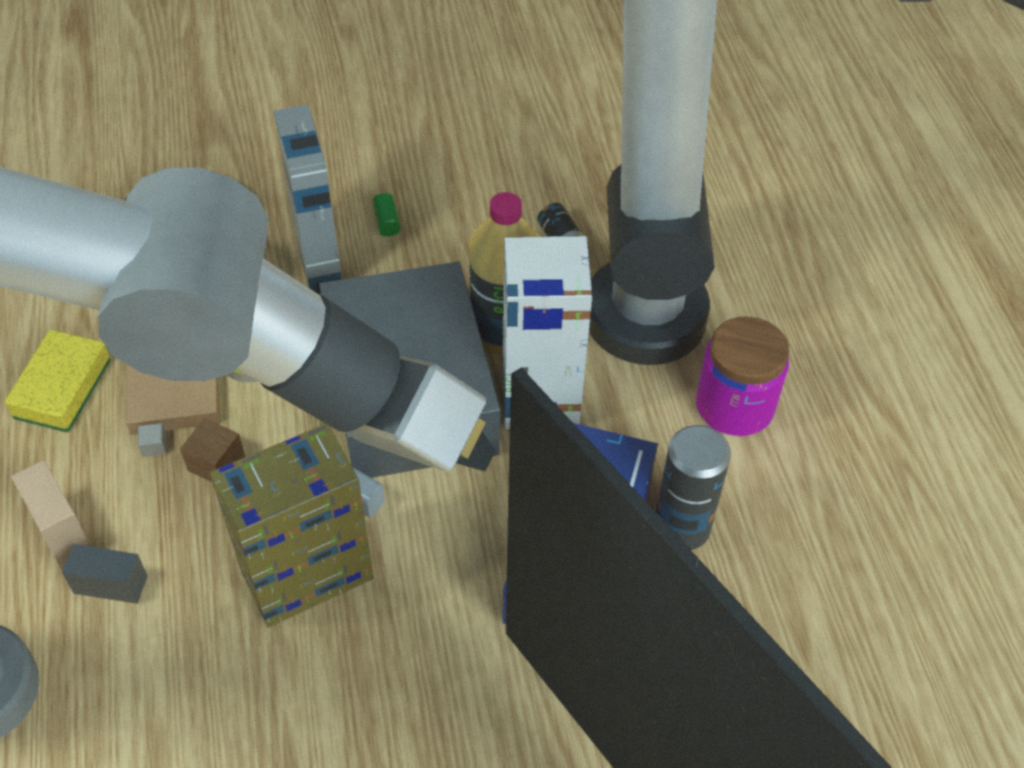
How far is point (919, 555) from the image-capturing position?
3.962 ft

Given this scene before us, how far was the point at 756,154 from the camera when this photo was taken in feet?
4.964

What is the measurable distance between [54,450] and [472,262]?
438 mm

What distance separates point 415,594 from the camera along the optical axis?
1.178 metres

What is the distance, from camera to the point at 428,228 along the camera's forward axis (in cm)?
143.9

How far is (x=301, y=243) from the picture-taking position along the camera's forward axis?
131.8cm

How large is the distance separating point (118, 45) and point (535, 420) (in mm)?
1050

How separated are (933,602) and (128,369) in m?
0.789

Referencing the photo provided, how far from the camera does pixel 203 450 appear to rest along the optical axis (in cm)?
121.8

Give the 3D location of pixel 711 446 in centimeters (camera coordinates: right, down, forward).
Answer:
(16.8, 5.3, 111.4)

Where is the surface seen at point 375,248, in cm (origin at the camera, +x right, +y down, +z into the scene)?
(-14.7, -14.6, 142.0)

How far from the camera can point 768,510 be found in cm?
123.4

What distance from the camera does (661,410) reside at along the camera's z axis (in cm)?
130.0

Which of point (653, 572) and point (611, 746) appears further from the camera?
point (611, 746)

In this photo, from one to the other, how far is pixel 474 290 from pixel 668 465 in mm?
282

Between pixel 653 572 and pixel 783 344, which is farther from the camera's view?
pixel 783 344

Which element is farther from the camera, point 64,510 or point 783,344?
point 783,344
